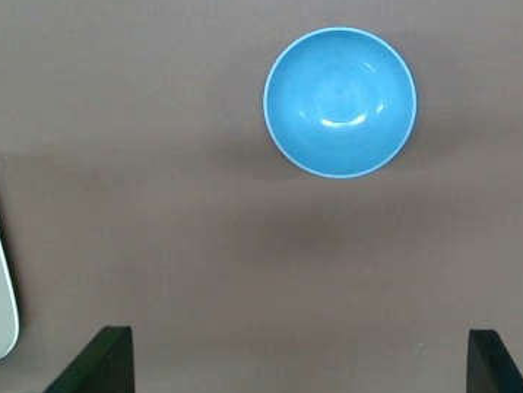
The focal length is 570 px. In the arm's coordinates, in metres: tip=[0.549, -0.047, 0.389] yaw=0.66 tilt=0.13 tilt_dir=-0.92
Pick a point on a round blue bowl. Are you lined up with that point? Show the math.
Round blue bowl: at (341, 101)
Spot straight below the gripper: (328, 106)
Offset right in the image ~ 0.012 m
Offset up in the image ~ 0.004 m
Image right, in the arm's axes = (cos(yaw), sin(yaw)) = (cos(0.66), sin(0.66)) = (0.790, 0.613)
Image up, in the arm's axes = (-sin(yaw), cos(yaw)) = (-0.613, 0.790)
Move = offset right * image right + offset up * image up = 0.012 * (0.790, 0.613) + 0.004 * (-0.613, 0.790) = (0.007, 0.011) m
Goal = tip + move = (0.549, -0.047) + (0.007, 0.011) = (0.556, -0.036) m
Distance to move = sqrt(0.007**2 + 0.011**2) = 0.013 m
Lined up (within 0.02 m)? 0.013 < 0.02, so yes
